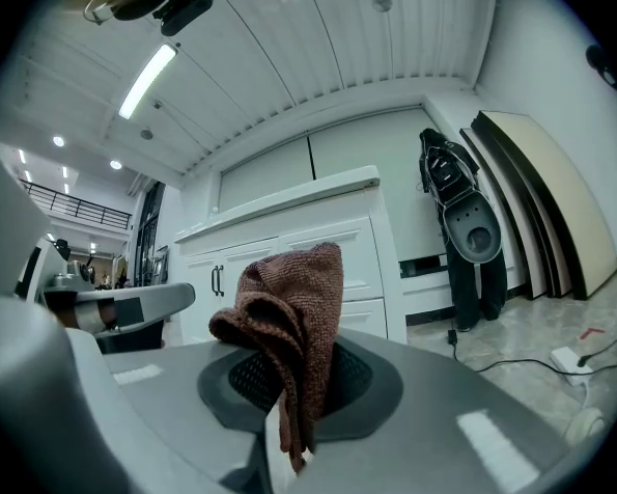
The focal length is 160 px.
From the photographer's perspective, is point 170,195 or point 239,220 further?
point 170,195

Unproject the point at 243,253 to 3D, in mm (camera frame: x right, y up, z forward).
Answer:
(-243, -25, 556)

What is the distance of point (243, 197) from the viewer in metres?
2.28

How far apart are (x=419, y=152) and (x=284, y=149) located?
5.991 ft

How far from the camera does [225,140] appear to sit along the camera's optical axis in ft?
7.25

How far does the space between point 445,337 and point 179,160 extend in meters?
4.40

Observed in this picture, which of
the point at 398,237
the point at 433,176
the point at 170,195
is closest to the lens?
the point at 433,176

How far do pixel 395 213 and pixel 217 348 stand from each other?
5.712ft

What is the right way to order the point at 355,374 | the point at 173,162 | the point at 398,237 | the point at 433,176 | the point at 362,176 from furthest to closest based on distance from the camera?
1. the point at 173,162
2. the point at 398,237
3. the point at 433,176
4. the point at 362,176
5. the point at 355,374

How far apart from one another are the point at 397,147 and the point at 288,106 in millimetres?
1615

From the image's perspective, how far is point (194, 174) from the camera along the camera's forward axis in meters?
2.60

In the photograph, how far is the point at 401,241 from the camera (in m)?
1.42

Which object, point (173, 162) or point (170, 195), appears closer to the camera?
point (173, 162)

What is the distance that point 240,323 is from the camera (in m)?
0.07

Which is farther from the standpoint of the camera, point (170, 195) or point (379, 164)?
point (170, 195)

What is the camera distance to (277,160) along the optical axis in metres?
2.14

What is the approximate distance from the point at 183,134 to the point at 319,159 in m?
2.33

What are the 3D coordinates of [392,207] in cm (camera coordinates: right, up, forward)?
(87.6, 41.8, 149.0)

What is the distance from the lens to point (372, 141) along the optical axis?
1651 mm

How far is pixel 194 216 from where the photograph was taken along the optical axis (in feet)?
7.91

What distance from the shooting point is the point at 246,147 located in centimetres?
221.2

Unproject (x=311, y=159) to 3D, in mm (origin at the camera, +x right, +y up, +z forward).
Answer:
(40, 1171, 1928)

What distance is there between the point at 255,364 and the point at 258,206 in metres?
0.51
